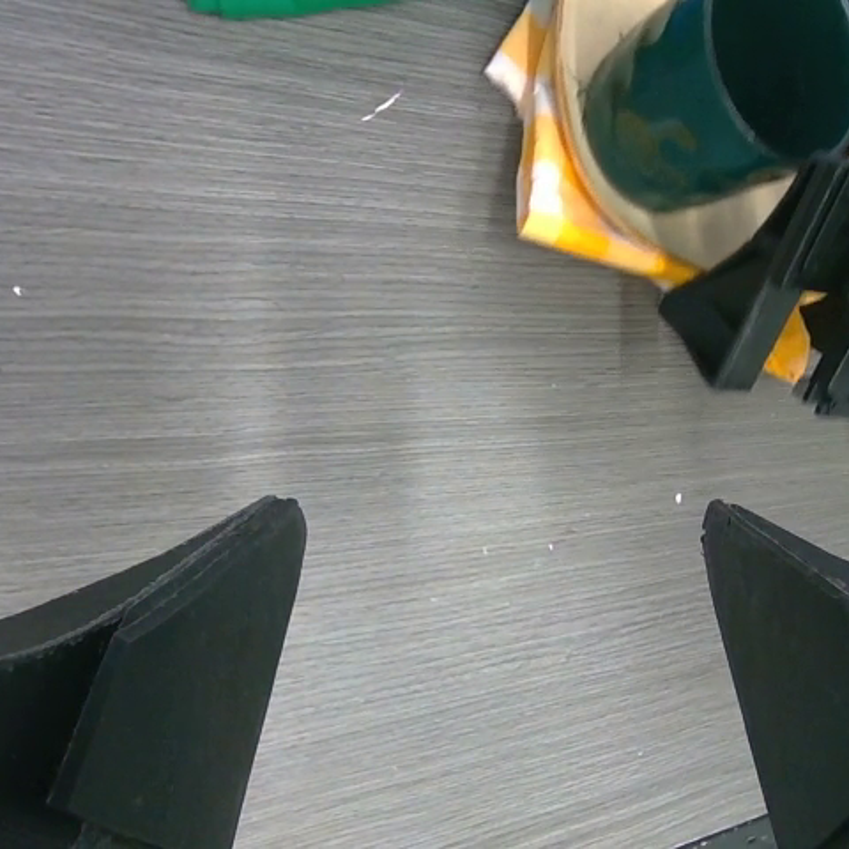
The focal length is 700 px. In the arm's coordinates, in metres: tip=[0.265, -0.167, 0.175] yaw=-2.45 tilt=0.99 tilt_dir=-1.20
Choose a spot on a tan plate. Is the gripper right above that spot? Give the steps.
Tan plate: pixel (699, 234)
Going straight down, the gripper lands at: (338, 484)
Gap right in the image: about 0.164 m
Gap up in the image: about 0.119 m
Image right, in the arm's axes = (cos(yaw), sin(yaw)) = (cos(-2.45), sin(-2.45)) = (-0.770, -0.638)
Image up, in the arm's axes = (-sin(yaw), cos(yaw)) = (0.638, -0.770)
Move = gap right * image right + gap up * image up = 0.164 * (-0.770, -0.638) + 0.119 * (0.638, -0.770) = (-0.050, -0.196) m
Goal = tip + move = (0.265, -0.167) + (-0.050, -0.196) = (0.215, -0.363) m
Length of the move = sqrt((-0.050)^2 + (-0.196)^2) = 0.202 m
Lined up (within 0.02 m)? 0.202 >= 0.02, so no
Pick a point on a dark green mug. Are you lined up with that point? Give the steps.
Dark green mug: pixel (722, 92)
Going straight down, the gripper lands at: (338, 484)
Gap right in the image: about 0.104 m
Gap up in the image: about 0.138 m
Image right, in the arm's axes = (cos(yaw), sin(yaw)) = (cos(-2.45), sin(-2.45)) = (-0.770, -0.638)
Image up, in the arm's axes = (-sin(yaw), cos(yaw)) = (0.638, -0.770)
Move = gap right * image right + gap up * image up = 0.104 * (-0.770, -0.638) + 0.138 * (0.638, -0.770) = (0.008, -0.173) m
Goal = tip + move = (0.265, -0.167) + (0.008, -0.173) = (0.273, -0.340) m
Length of the move = sqrt(0.008^2 + (-0.173)^2) = 0.173 m
Lined up (within 0.02 m)? 0.173 >= 0.02, so no
